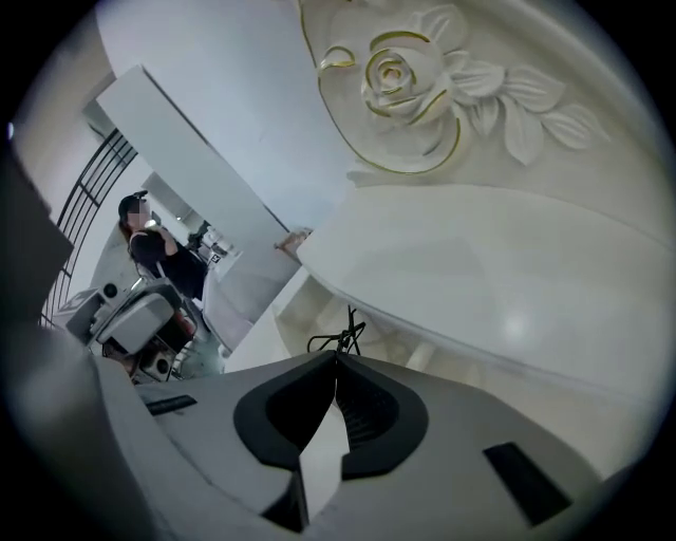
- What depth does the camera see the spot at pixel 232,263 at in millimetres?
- Around 717 millimeters
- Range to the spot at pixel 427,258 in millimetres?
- Around 94 millimeters
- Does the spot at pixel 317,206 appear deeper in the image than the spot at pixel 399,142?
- Yes
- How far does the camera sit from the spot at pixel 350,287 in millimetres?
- Around 112 millimeters
